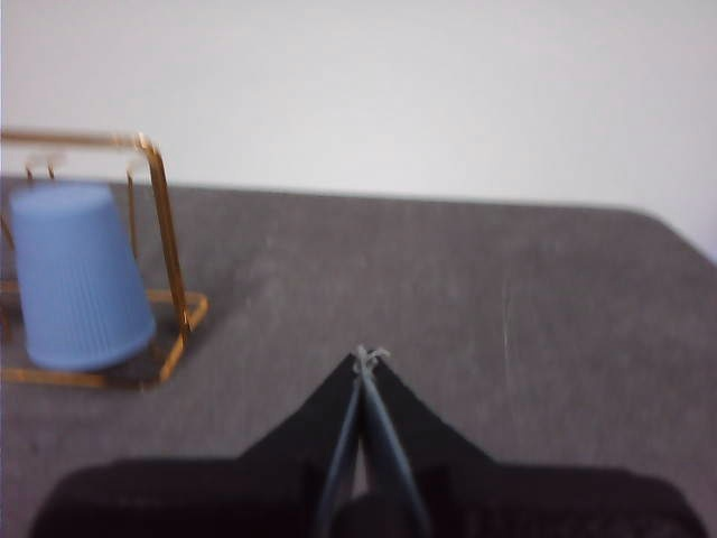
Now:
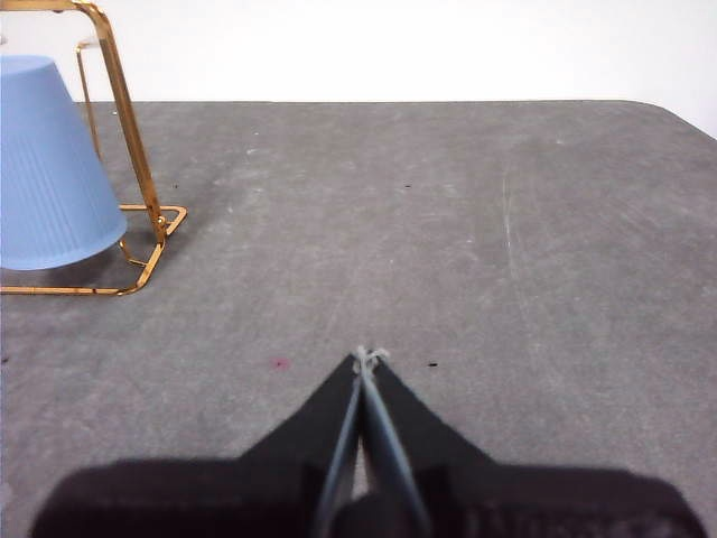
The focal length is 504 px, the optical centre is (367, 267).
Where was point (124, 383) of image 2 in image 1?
hidden
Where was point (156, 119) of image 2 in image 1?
[184, 205]
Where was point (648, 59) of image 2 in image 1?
[643, 173]
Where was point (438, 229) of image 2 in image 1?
[441, 333]
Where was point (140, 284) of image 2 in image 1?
[162, 377]
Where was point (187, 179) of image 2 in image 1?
[211, 268]
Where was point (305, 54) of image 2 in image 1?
[326, 152]
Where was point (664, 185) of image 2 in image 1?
[655, 300]
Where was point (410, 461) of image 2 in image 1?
on the gripper
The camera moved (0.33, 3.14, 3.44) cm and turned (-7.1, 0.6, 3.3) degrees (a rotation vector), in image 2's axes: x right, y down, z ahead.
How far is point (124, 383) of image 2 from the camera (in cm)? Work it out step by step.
Same point in image 1: hidden, so can't triangulate
Depth by eye: about 27.8 cm
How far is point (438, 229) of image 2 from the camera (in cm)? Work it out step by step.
Same point in image 1: (441, 333)
Lens distortion: small
With the camera's turn undone = (441, 333) rotated by (7.1, -0.6, -3.3) degrees = (437, 266)
Disparity in y = 266 - 229 = 37 px
Pixels from centre = 266 - 267 = -1 px
Depth = (focal length * move down - pixels from centre * move ahead) / disparity = (504 * 3.14 - (-1) * 3.44) / 37 = (1582.56 - (-3.44)) / 37 = 1586 / 37 = 42.9 cm
